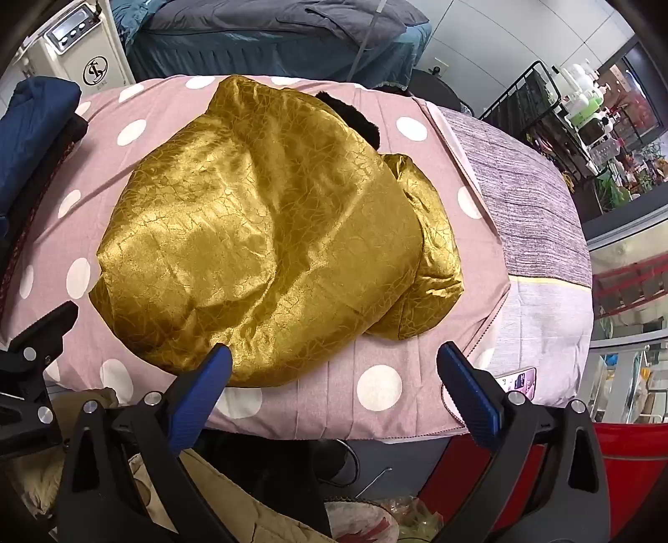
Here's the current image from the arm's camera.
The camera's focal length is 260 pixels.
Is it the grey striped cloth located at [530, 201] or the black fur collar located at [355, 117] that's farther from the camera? The grey striped cloth
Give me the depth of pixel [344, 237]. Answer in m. 0.200 meters
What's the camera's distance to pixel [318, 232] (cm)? 20.0 centimeters
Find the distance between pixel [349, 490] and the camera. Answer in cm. 83.0 centimeters
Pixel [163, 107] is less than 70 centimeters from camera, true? Yes
